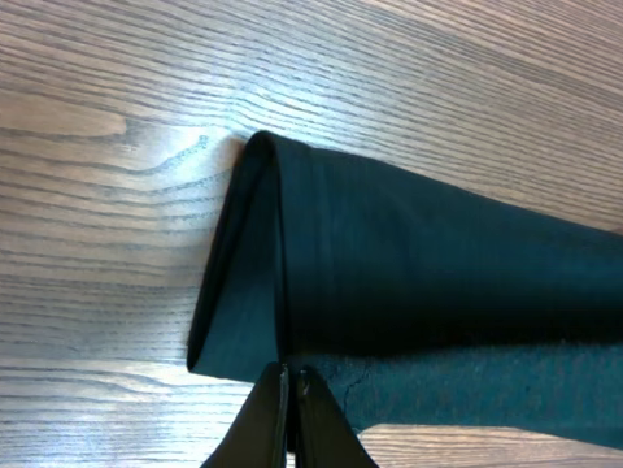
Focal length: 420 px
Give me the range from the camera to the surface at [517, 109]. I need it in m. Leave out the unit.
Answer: 0.284
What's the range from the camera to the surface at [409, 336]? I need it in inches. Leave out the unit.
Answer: 10.0
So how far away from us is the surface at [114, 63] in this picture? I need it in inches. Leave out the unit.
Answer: 7.6
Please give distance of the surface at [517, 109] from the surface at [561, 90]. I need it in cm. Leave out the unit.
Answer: 4.1
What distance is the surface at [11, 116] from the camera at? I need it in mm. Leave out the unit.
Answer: 181
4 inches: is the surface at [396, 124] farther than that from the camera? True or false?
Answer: True.
